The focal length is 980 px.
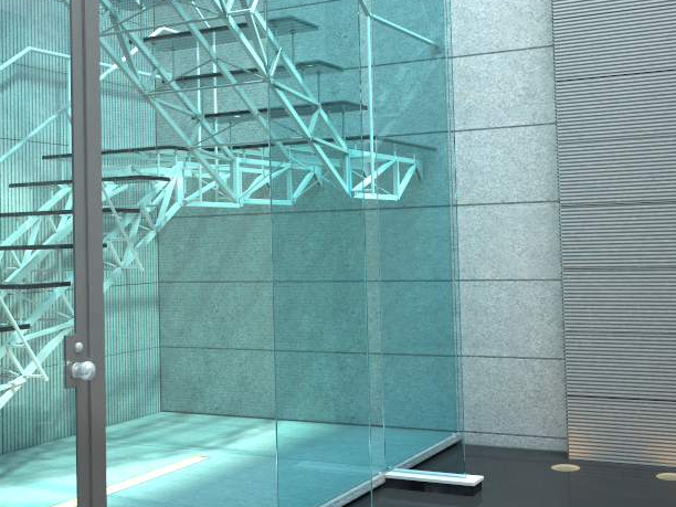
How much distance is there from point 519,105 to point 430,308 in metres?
1.39

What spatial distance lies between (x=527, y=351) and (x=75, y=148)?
308 cm

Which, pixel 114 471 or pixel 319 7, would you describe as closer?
pixel 114 471

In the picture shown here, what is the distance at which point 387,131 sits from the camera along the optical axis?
442 centimetres

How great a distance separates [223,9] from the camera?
3.35 m

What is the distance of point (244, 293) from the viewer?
344 cm

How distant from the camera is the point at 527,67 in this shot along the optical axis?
16.7ft

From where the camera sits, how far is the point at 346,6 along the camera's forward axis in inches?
136

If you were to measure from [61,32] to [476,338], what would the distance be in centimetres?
319

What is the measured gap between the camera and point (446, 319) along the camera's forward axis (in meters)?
4.31

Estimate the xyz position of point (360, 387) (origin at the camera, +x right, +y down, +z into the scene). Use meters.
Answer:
(0.08, 0.47, 3.46)

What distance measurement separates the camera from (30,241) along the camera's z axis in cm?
254

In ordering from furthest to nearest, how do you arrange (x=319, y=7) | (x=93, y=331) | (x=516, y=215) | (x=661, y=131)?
1. (x=516, y=215)
2. (x=661, y=131)
3. (x=319, y=7)
4. (x=93, y=331)

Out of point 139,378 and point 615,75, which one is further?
point 615,75

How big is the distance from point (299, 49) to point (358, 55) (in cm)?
24

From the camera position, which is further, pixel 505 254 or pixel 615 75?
pixel 505 254

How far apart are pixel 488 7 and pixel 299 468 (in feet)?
9.15

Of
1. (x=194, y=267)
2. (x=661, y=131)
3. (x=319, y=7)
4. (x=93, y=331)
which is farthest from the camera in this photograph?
(x=661, y=131)

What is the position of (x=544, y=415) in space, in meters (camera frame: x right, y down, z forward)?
(1.06, 0.83, 5.10)

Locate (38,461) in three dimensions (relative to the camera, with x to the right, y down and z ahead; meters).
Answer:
(-0.78, 0.54, 2.56)

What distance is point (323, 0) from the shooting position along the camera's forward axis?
11.5 ft

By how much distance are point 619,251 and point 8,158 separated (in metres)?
3.15

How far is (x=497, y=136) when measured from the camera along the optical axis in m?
5.17
